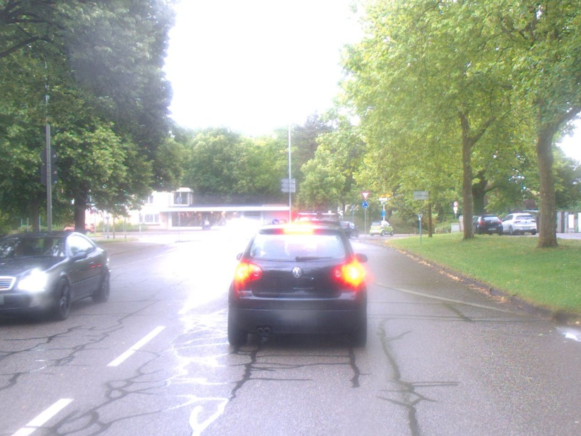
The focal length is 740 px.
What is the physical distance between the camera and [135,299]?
1485 centimetres

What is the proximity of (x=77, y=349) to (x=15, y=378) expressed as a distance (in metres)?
1.55

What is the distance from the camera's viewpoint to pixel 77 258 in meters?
12.9

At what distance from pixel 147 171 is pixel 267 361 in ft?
133

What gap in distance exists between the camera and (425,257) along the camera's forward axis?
30.3m

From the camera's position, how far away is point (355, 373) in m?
7.57

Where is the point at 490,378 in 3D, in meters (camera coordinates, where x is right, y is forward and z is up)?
(1.99, 7.30, -1.52)

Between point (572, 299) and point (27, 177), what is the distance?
1211 inches

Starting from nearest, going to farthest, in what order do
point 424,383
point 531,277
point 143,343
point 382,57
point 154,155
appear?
point 424,383 → point 143,343 → point 531,277 → point 382,57 → point 154,155

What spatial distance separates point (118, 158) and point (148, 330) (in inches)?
1332

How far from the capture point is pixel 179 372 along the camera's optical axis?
7542mm

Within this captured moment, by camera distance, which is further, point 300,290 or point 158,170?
point 158,170

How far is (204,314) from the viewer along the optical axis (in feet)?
40.1

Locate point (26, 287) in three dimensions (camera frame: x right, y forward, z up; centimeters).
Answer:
(-424, 1208, -107)

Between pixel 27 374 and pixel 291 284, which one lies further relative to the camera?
pixel 291 284

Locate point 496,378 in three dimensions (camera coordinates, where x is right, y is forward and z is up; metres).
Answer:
(2.05, 7.29, -1.52)

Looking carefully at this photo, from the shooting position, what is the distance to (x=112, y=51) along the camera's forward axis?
16424 mm

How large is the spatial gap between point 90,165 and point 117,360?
107ft

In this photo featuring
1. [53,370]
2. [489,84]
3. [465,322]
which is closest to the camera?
[53,370]

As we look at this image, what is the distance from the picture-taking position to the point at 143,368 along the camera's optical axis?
7.56 meters

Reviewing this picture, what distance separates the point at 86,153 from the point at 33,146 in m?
2.67

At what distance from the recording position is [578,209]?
58.4 meters

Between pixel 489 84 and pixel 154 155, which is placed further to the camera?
pixel 154 155
